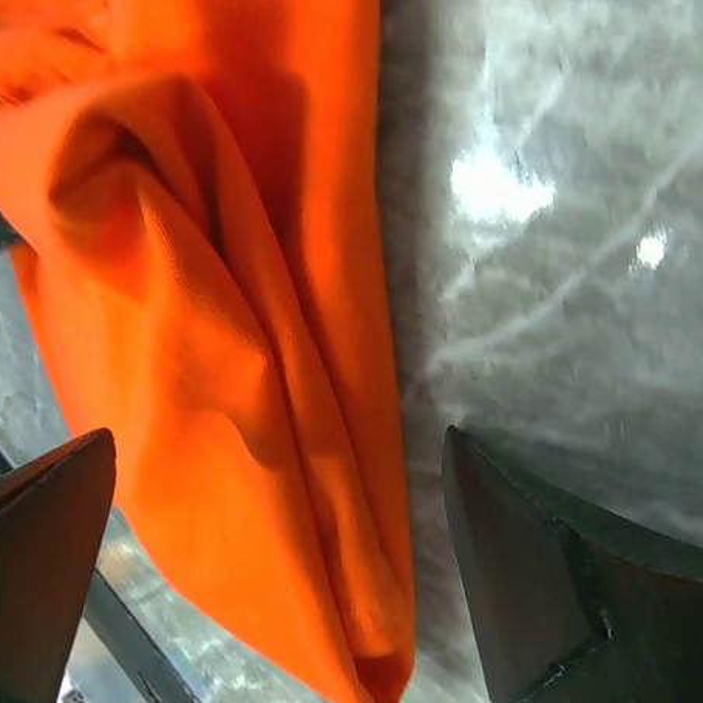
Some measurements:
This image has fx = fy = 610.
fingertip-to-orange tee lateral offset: 1.7 centimetres left
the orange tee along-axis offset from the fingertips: 1.8 centimetres
